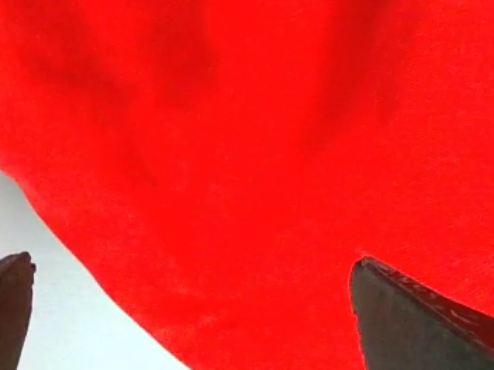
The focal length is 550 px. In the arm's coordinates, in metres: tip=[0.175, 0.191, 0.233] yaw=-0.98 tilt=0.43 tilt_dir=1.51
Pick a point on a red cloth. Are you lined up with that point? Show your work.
Red cloth: at (249, 72)
Going straight down, the gripper lands at: (261, 144)
Gap right in the image ≈ -0.007 m
Gap up in the image ≈ 0.027 m
Image right, in the arm's axes = (cos(yaw), sin(yaw)) = (cos(-0.98), sin(-0.98)) = (0.557, -0.830)
Image up, in the arm's axes = (-sin(yaw), cos(yaw)) = (0.830, 0.557)
Move = gap right × image right + gap up × image up = -0.007 × (0.557, -0.830) + 0.027 × (0.830, 0.557) = (0.019, 0.021) m
New position = tip + move = (0.175, 0.191) + (0.019, 0.021) = (0.194, 0.212) m
Length of the move = √(0.019² + 0.021²) = 0.028 m
Lined up (within 0.02 m)? 0.028 ≥ 0.02, so no
